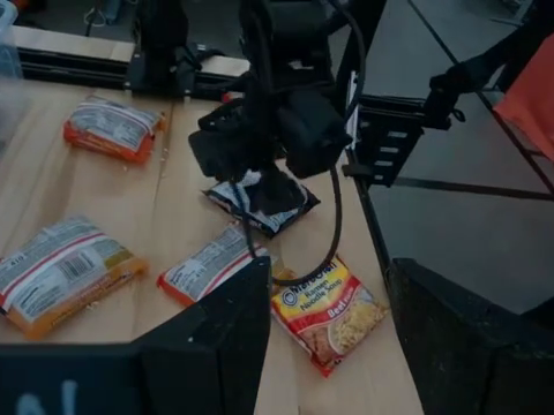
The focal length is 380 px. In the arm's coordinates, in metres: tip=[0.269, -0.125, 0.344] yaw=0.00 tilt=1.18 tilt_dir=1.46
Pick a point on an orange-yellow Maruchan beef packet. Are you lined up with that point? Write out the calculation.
Orange-yellow Maruchan beef packet: pixel (37, 284)
Spot straight below the gripper: below the image
Error right in the image ≈ -0.219 m
Error up in the image ≈ 0.161 m
Image right, in the arm's axes = (cos(yaw), sin(yaw)) = (cos(0.00), sin(0.00)) = (1.000, 0.000)
Image up, in the arm's axes = (-sin(yaw), cos(yaw)) = (0.000, 1.000)
Move = error right × image right + error up × image up = -0.219 × (1.000, 0.000) + 0.161 × (0.000, 1.000) = (-0.219, 0.161) m
New position = tip + move = (0.269, -0.125) + (-0.219, 0.161) = (0.050, 0.036) m
Length of the move = √((-0.219)² + 0.161²) = 0.272 m
Lined up (within 0.02 m)? 0.272 ≥ 0.02, so no
